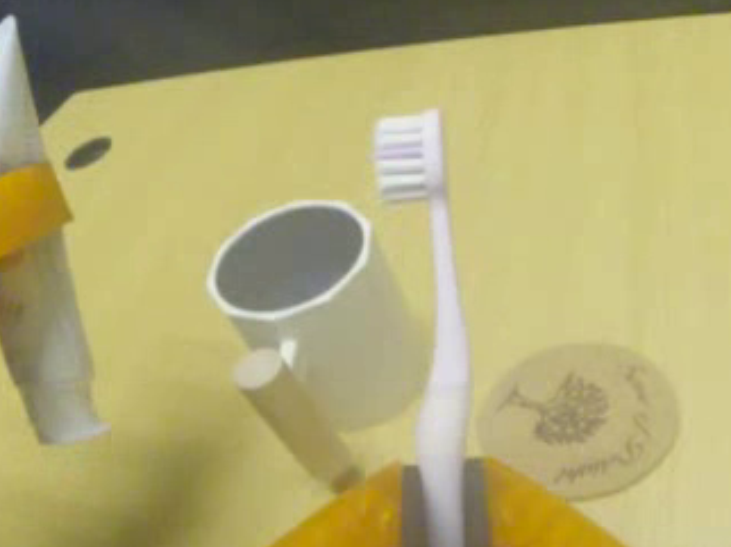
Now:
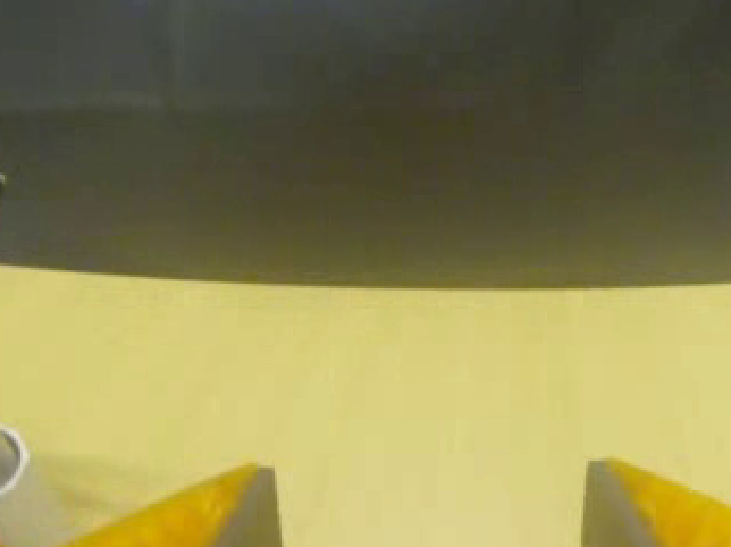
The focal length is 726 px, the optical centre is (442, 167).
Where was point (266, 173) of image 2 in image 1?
out of view
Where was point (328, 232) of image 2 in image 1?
out of view
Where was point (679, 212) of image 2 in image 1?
out of view
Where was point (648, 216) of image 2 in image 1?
out of view
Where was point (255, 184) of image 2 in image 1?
out of view
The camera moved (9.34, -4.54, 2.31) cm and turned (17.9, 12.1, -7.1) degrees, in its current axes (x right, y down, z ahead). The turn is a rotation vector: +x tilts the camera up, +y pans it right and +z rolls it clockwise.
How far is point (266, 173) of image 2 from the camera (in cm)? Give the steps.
Match in image 1: out of view, so can't triangulate
Estimated depth ~ 63.5 cm
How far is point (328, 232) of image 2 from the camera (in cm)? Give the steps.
Match in image 1: out of view, so can't triangulate
Estimated depth ~ 64.3 cm
